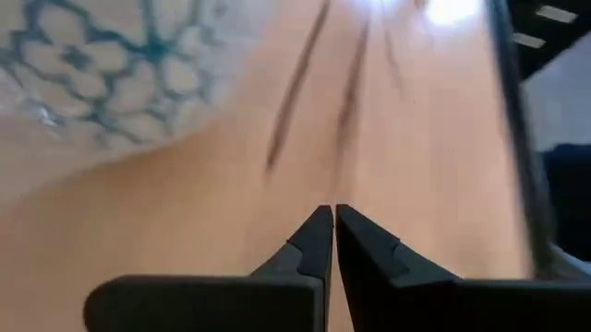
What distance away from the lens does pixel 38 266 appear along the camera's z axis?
4.95 inches

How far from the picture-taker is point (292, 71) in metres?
0.207

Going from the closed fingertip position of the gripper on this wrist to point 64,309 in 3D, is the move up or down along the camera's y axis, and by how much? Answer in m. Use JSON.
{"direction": "down", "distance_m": 0.039}

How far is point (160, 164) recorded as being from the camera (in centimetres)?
15.6

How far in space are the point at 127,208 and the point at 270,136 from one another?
85mm

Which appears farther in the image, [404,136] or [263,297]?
[404,136]

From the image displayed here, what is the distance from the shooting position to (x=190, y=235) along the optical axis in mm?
146

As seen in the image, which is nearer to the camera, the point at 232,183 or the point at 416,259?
the point at 416,259

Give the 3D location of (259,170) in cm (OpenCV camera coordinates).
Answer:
(-2.2, 0.0, 17.0)

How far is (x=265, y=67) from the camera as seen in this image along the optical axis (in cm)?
20.2

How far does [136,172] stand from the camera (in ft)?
0.498

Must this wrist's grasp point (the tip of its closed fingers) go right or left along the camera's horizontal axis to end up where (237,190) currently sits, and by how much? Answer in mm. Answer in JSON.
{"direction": "left", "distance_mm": 43}

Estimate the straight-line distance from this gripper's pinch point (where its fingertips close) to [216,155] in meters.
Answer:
0.084

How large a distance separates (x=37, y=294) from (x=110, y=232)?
0.111 ft

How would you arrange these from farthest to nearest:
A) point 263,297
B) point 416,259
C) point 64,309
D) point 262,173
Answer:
1. point 262,173
2. point 64,309
3. point 416,259
4. point 263,297

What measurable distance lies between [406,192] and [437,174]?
0.031 metres

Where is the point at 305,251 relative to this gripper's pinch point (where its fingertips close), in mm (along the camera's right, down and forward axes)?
(-8, 0, -40)

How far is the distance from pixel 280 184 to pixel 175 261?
0.215 ft

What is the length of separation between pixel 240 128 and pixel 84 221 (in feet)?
0.297

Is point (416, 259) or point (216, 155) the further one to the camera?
point (216, 155)

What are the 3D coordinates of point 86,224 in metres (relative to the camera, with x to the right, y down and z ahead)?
(-0.098, 0.025, 0.136)

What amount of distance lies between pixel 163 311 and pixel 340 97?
192 millimetres

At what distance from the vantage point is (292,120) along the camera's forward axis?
0.626 feet

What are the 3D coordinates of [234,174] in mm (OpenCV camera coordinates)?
(-35, 3, 165)

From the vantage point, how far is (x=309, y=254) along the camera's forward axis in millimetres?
68

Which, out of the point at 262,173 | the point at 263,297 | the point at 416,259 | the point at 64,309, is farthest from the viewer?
the point at 262,173

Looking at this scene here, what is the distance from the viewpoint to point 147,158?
156 millimetres
